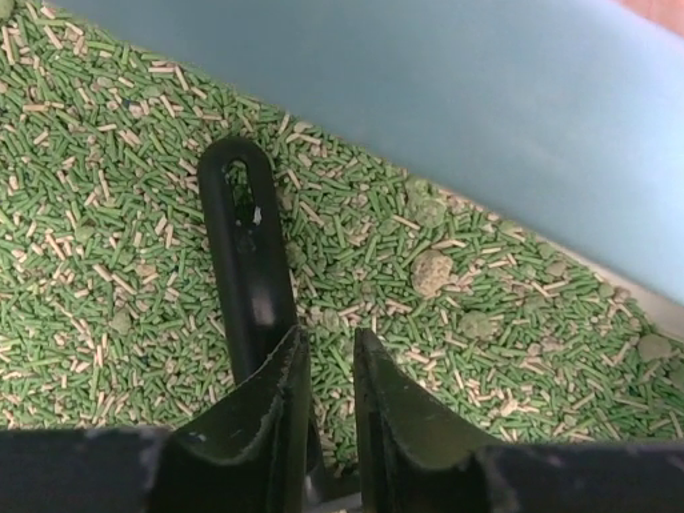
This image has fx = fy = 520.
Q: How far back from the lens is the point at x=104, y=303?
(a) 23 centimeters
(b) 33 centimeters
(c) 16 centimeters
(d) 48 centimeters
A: c
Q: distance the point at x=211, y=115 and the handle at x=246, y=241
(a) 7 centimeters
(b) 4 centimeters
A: b
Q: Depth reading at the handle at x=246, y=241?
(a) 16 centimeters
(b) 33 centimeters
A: a
